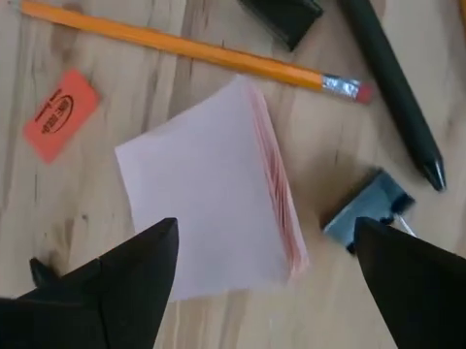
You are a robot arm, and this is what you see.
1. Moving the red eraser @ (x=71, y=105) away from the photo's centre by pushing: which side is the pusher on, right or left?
Right
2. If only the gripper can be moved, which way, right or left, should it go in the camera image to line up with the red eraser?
Left
